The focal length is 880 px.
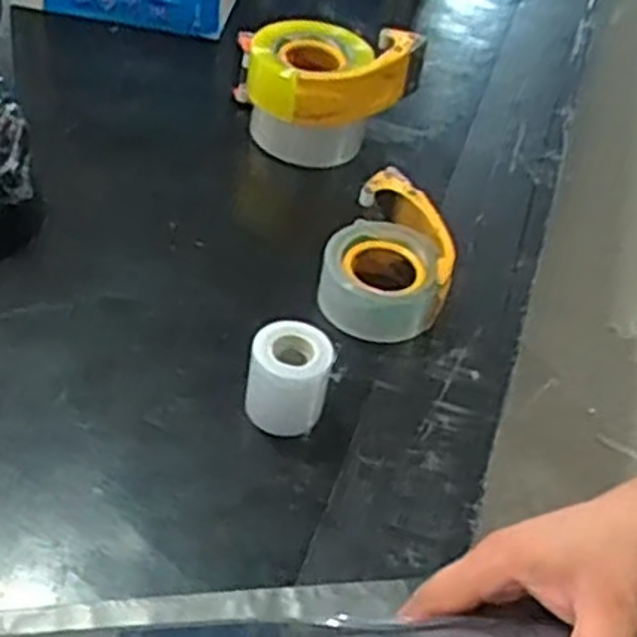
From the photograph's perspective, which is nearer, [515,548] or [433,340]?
[515,548]

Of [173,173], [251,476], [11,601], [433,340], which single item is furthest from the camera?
[173,173]

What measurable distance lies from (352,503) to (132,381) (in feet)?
0.669

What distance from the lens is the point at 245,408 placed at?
0.693m

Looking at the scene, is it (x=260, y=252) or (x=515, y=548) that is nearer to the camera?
(x=515, y=548)

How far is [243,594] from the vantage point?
573 mm

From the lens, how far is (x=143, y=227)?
845mm

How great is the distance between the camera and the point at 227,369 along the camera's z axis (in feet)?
2.405

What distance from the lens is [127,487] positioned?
0.626 metres

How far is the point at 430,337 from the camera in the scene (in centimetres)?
78.4

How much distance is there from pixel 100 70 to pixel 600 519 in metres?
0.918

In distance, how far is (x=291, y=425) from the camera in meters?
0.679

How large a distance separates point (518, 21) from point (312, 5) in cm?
41.4

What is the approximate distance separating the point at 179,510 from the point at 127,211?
1.145 feet

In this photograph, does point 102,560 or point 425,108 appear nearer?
point 102,560

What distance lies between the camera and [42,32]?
112.9cm

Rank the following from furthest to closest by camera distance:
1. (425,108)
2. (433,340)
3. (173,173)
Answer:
(425,108) > (173,173) > (433,340)

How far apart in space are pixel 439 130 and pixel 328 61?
165 mm

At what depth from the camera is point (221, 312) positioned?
2.557 feet

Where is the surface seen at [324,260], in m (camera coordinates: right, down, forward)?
(0.003, -0.049, 0.773)

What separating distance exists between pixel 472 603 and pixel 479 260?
1.642 feet

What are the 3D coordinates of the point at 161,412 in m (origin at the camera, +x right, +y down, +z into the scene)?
(-0.125, 0.075, 0.687)

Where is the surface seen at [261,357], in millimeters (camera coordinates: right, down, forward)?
(-43, 29, 649)
